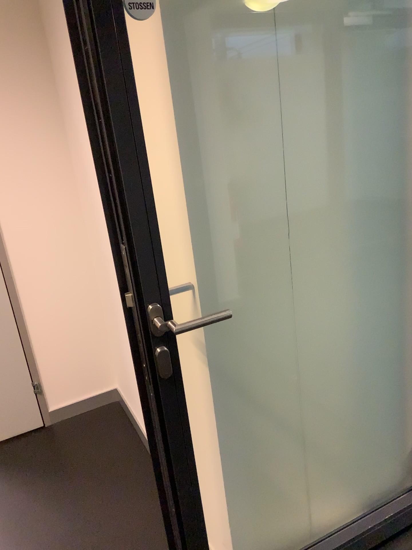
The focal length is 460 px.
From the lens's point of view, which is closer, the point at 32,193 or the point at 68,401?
the point at 32,193

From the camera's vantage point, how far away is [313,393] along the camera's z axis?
137 centimetres

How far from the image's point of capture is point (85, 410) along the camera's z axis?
8.40ft

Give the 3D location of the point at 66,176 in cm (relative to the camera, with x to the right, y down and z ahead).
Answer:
(-68, -45, 224)

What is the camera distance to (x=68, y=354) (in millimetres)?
2486

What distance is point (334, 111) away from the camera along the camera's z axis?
3.87 feet

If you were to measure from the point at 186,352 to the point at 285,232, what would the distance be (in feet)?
1.33

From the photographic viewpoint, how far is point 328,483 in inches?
58.8

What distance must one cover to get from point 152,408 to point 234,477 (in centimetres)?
44

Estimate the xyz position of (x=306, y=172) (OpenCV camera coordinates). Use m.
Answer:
(0.26, -0.25, 1.19)

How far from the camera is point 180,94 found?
3.26 feet

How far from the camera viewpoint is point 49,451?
2271 millimetres

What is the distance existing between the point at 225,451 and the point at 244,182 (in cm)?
74

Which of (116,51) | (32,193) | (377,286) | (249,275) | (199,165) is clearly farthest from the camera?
(32,193)

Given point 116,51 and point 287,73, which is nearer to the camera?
point 116,51

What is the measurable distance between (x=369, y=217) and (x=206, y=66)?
0.63 meters

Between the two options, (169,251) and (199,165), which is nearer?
(199,165)

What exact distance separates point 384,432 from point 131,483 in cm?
108

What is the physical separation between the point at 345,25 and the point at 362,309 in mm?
778

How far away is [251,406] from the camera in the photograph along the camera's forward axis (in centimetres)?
127

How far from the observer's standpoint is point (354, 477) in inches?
60.8

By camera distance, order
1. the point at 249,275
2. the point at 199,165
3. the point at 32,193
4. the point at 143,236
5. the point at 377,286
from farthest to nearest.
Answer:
the point at 32,193, the point at 377,286, the point at 249,275, the point at 199,165, the point at 143,236

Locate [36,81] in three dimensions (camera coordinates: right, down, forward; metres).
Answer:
(-0.78, -0.87, 2.11)
